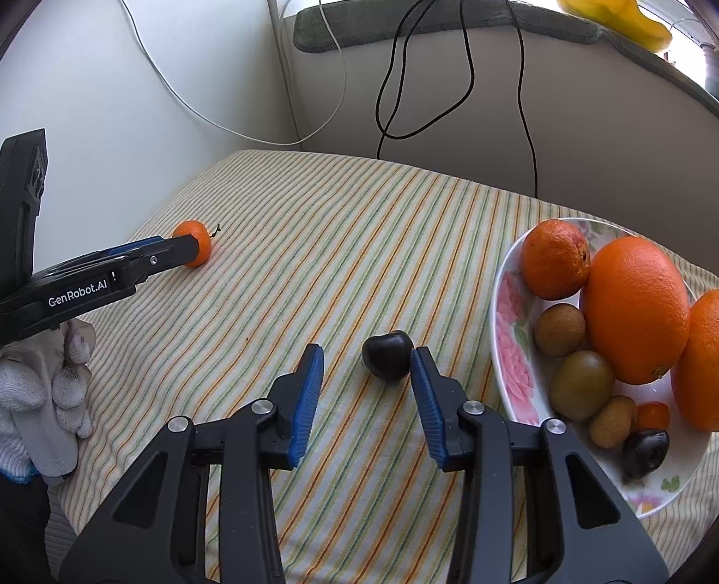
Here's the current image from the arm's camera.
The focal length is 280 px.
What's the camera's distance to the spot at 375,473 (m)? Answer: I'd estimate 0.107 meters.
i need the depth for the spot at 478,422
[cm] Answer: Estimated at 6.9 centimeters.
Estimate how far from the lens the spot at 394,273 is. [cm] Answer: Depth: 17.6 centimeters.
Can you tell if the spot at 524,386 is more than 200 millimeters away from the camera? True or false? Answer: False.
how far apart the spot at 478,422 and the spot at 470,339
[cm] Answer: The distance is about 7.9 centimeters.
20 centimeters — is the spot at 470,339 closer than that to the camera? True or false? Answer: True.
